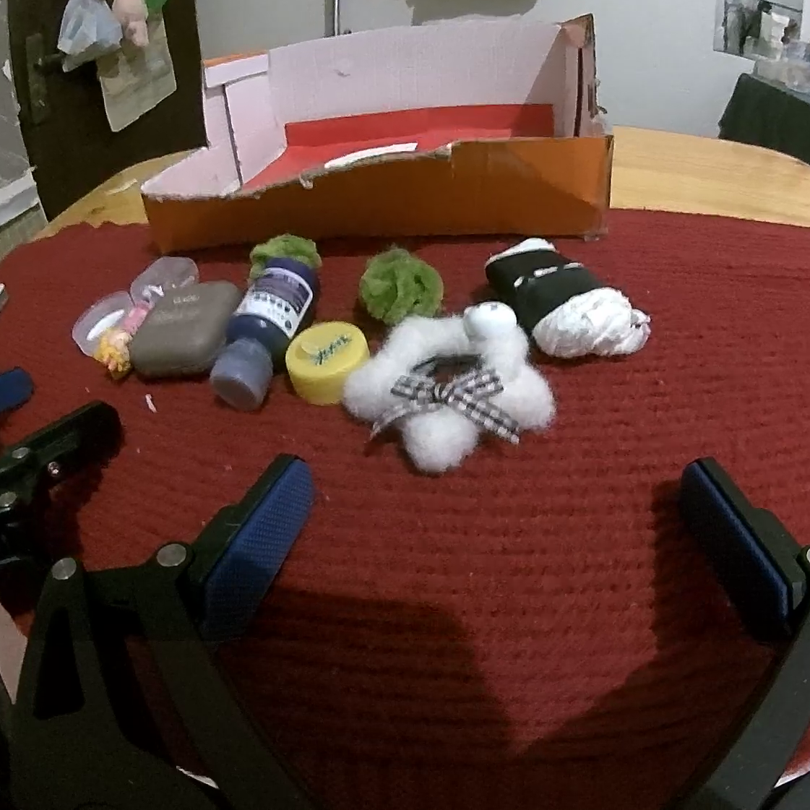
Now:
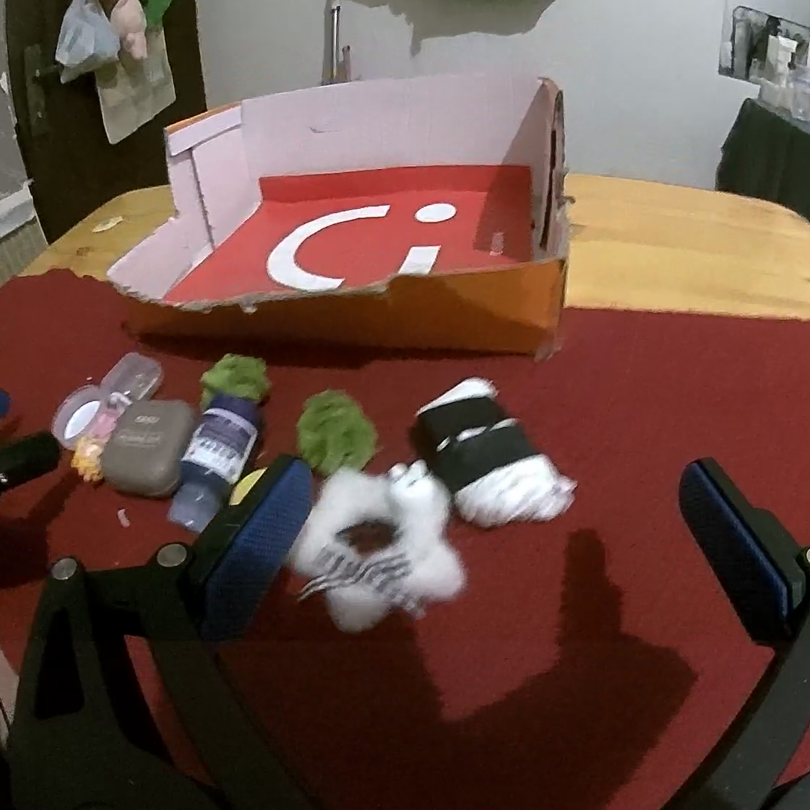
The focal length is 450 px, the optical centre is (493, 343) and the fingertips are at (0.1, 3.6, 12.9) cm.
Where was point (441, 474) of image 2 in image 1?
[517, 311]
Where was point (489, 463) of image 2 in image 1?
[566, 293]
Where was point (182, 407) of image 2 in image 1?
[225, 287]
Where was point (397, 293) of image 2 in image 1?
[461, 157]
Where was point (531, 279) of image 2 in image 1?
[582, 152]
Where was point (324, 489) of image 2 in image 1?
[392, 334]
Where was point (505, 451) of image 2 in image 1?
[580, 282]
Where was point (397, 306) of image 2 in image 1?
[459, 173]
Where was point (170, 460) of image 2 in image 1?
[211, 333]
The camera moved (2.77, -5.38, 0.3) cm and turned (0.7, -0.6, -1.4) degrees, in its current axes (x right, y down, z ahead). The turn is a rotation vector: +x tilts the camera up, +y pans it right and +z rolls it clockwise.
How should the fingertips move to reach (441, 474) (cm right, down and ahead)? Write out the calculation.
Same point in image 1: (517, 311)
Lens distortion: small
With the camera's turn undone = (517, 311) rotated by (-0.7, 0.6, 1.4) degrees = (522, 317)
Shift in y = 317 - 474 = -157 px
Pixels from centre = 317 - 343 = -26 px
Depth = (focal length × move down - pixels from centre × move ahead) / shift = (450 × (-5.38) - (-26) × 0.3) / (-157) = (-2421 - (-7.8)) / (-157) = -2413.2 / (-157) = 15.4 cm
Right of the camera ≈ -1.8 cm
Down from the camera ≈ 4.7 cm
Offset = (right, down, depth) - fingertips = (-1.8, 4.7, 15.4) - (0.1, 3.6, 12.9) = (-1.9, 1.1, 2.5) cm
Between the fingers? no
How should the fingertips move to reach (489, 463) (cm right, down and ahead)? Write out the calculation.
Same point in image 1: (566, 293)
Lens distortion: small
With the camera's turn undone = (566, 293) rotated by (-0.7, 0.6, 1.4) degrees = (572, 300)
Shift in y = 300 - 463 = -163 px
Pixels from centre = 300 - 343 = -43 px
Depth = (focal length × move down - pixels from centre × move ahead) / shift = (450 × (-5.38) - (-43) × 0.3) / (-163) = (-2421 - (-12.9)) / (-163) = -2408.1 / (-163) = 14.8 cm
Right of the camera ≈ -0.1 cm
Down from the camera ≈ 4.1 cm
Offset = (right, down, depth) - fingertips = (-0.1, 4.1, 14.8) - (0.1, 3.6, 12.9) = (-0.2, 0.5, 1.9) cm
Between the fingers? no
